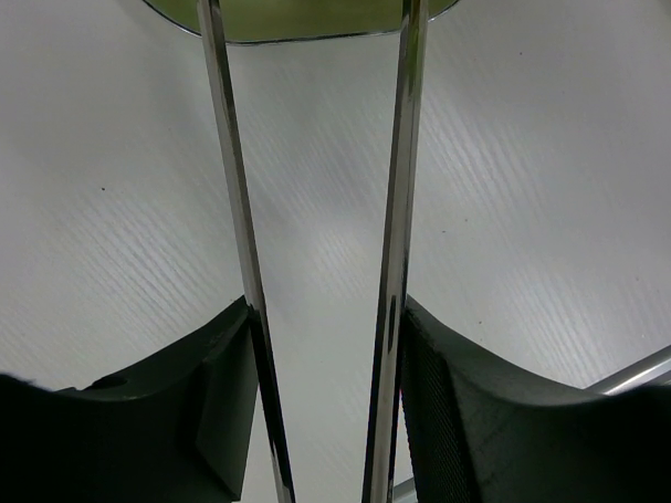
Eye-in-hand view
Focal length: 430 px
How far must the arm move sideways so the gripper is aligned with the green dish at (262, 10)? No need to be exact.
3 cm left
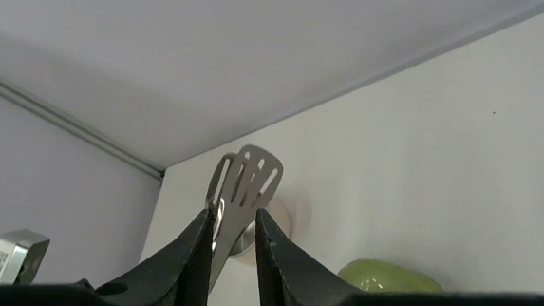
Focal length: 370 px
How far must the arm move sideways so the gripper is aligned with the green dish at (372, 276)? No need to be exact.
16 cm right
